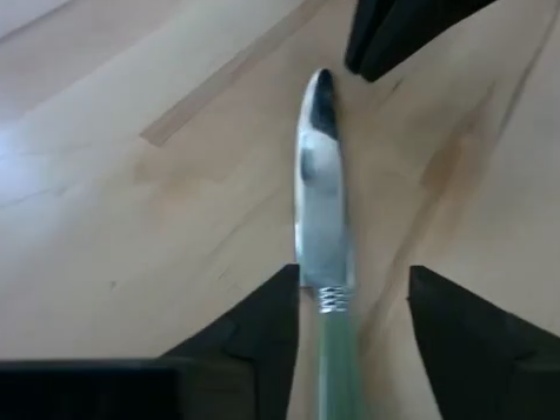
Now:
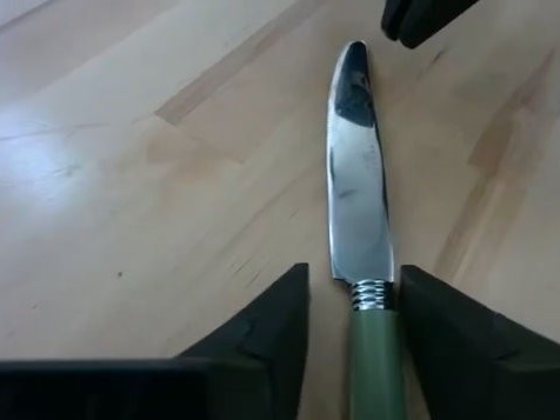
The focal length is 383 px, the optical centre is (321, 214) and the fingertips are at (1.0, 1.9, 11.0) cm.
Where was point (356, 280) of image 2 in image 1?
[320, 287]
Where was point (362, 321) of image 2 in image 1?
[326, 324]
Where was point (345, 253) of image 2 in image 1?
[312, 262]
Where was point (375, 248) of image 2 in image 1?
[337, 258]
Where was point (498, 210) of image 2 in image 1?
[441, 224]
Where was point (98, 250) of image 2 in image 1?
[90, 262]
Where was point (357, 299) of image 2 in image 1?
[319, 305]
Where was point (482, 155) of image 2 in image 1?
[431, 178]
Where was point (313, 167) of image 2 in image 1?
[284, 185]
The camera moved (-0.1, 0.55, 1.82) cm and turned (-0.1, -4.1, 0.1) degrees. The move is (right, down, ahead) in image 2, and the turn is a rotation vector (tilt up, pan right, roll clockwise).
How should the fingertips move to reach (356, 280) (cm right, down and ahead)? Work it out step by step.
Same point in image 1: (320, 287)
Lens distortion: small
With the camera's turn undone = (320, 287) rotated by (0.1, 4.1, -0.1) degrees = (348, 286)
Parallax in x = 348 − 356 = -8 px, too small to triangulate
Estimated depth ≈ 10.6 cm
Right of the camera = (x − centre x) × depth / focal length = (356 − 321) × 10.6 / 383 = 1.0 cm
Down from the camera = (y − centre y) × depth / focal length = (280 − 214) × 10.6 / 383 = 1.8 cm
From the fingertips = (right, down, depth) − fingertips = (1.0, 1.8, 10.6) − (1.0, 1.9, 11.0) = (0.0, -0.1, -0.4) cm
Between the fingers? yes
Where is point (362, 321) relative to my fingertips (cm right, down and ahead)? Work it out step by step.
Same point in image 1: (326, 324)
Lens distortion: small
With the camera's turn undone = (326, 324) rotated by (0.1, 4.1, -0.1) degrees = (354, 324)
Parallax in x = 354 − 362 = -8 px, too small to triangulate
Estimated depth ≈ 9.8 cm
Right of the camera = (x − centre x) × depth / focal length = (362 − 321) × 9.8 / 383 = 1.0 cm
Down from the camera = (y − centre y) × depth / focal length = (321 − 214) × 9.8 / 383 = 2.7 cm
From the fingertips = (right, down, depth) − fingertips = (1.0, 2.7, 9.8) − (1.0, 1.9, 11.0) = (0.0, 0.8, -1.2) cm
Between the fingers? yes
